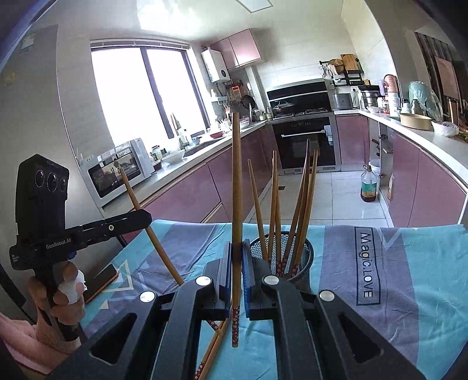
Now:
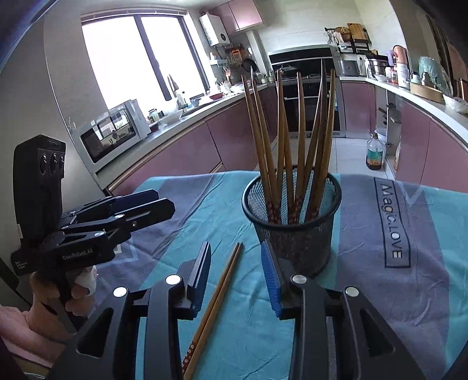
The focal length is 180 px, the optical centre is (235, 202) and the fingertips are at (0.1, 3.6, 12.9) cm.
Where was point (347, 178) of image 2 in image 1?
[331, 229]
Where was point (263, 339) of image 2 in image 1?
[256, 360]
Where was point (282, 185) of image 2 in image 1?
[272, 247]
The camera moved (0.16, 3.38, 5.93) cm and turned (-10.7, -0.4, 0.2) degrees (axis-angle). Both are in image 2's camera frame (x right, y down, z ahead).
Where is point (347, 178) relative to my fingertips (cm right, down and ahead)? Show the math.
Same point in image 1: (331, 229)
Lens distortion: too large to triangulate
Depth by eye ≈ 25.9 cm
Right of the camera ≈ 19.0 cm
Down from the camera ≈ -4.0 cm
Offset = (right, down, depth) − fingertips = (19.0, -4.0, 25.9) − (0.1, 3.6, 12.9) = (18.9, -7.6, 13.0) cm
Would the fingertips close on that exact spot? no
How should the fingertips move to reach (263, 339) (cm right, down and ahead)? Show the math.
Same point in image 1: (256, 360)
Lens distortion: too large to triangulate
Depth by eye ≈ 13.8 cm
Right of the camera ≈ 2.8 cm
Down from the camera ≈ 13.5 cm
Offset = (right, down, depth) − fingertips = (2.8, 13.5, 13.8) − (0.1, 3.6, 12.9) = (2.7, 9.9, 0.9) cm
Would the fingertips close on that exact spot? no
